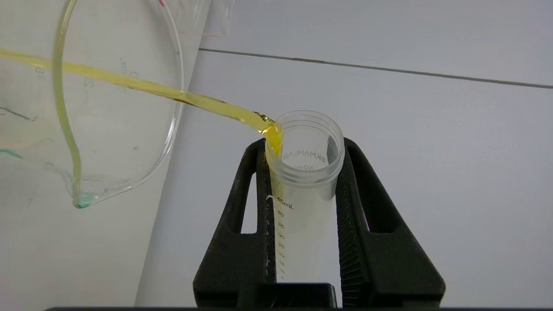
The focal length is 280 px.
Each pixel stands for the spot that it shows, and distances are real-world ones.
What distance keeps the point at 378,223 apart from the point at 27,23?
22.4cm

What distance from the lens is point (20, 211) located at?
0.17m

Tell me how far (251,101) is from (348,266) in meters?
0.34

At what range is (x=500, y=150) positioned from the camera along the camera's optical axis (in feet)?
1.29

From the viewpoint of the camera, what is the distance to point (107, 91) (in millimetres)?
241

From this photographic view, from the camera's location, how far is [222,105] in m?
0.42

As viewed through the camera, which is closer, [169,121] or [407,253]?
[407,253]

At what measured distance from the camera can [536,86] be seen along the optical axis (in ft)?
1.37

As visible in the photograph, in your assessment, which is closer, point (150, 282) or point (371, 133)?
point (150, 282)

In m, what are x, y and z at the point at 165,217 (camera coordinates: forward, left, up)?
(0.379, 0.153, -0.079)

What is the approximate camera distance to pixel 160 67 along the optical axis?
32.4cm

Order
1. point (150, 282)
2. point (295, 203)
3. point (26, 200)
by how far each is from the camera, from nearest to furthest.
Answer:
1. point (295, 203)
2. point (26, 200)
3. point (150, 282)

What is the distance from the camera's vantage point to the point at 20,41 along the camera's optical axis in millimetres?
162

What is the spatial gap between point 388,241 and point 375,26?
17.17 inches

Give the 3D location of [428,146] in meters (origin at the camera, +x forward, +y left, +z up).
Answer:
(0.397, -0.213, 0.019)

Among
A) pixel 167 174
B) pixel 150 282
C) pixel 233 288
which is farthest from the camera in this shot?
pixel 167 174

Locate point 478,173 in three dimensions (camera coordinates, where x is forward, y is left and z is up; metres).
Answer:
(0.385, -0.276, -0.020)

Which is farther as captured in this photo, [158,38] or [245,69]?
[245,69]

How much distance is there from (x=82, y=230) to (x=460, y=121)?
47.4 centimetres

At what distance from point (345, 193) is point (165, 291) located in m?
0.32

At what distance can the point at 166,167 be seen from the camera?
14.70 inches

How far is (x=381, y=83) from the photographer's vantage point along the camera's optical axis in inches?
16.72

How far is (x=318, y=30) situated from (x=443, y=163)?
0.28 m
